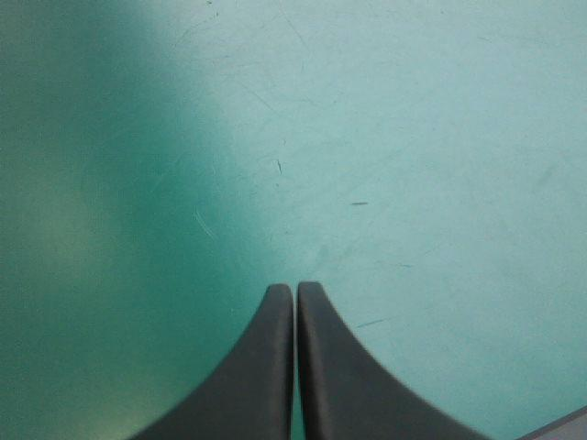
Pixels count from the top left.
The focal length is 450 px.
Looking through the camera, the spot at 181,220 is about 25 cm away.
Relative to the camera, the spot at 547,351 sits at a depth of 20 cm.
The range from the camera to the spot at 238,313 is 22 cm.
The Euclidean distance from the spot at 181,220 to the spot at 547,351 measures 19 cm.
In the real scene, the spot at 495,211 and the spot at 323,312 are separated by 17 cm, point to point.
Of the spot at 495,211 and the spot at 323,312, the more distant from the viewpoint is the spot at 495,211.
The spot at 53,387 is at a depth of 22 cm.
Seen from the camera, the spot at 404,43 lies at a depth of 28 cm.
